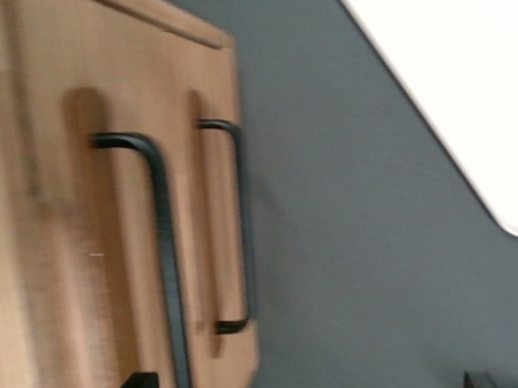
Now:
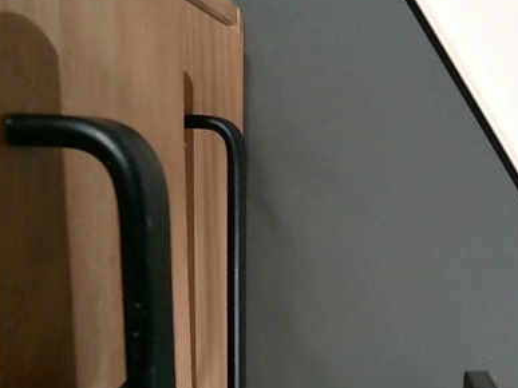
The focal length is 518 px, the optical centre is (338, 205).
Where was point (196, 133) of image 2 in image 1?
[206, 132]
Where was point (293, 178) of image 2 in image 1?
[278, 160]
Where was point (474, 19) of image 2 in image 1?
[402, 31]
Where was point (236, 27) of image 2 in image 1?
[226, 48]
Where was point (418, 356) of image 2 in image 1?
[382, 287]
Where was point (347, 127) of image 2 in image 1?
[315, 118]
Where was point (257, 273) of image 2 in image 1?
[257, 234]
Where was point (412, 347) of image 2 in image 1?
[378, 280]
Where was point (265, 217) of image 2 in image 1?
[259, 190]
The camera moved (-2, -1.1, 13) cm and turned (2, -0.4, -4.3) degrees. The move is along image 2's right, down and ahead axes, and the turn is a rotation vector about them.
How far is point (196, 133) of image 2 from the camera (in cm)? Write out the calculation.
In image 1: (206, 132)
Lens distortion: small
Without the rotation = (206, 132) rotated by (-2, 0.4, 4.3) degrees = (216, 141)
Shift in x = 216 - 196 = 20 px
Pixels from centre = 216 - 338 = -122 px
Depth = (focal length * move right - pixels from centre * move ahead) / shift = (518 * (-2) - (-122) * 13) / 20 = (-1036 - (-1586)) / 20 = 550 / 20 = 27.5 cm
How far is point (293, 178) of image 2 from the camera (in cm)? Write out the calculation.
In image 1: (278, 160)
Lens distortion: small
Without the rotation = (278, 160) rotated by (-2, 0.4, 4.3) degrees = (285, 174)
Shift in x = 285 - 293 = -8 px, too small to triangulate
Depth by eye: about 39.1 cm
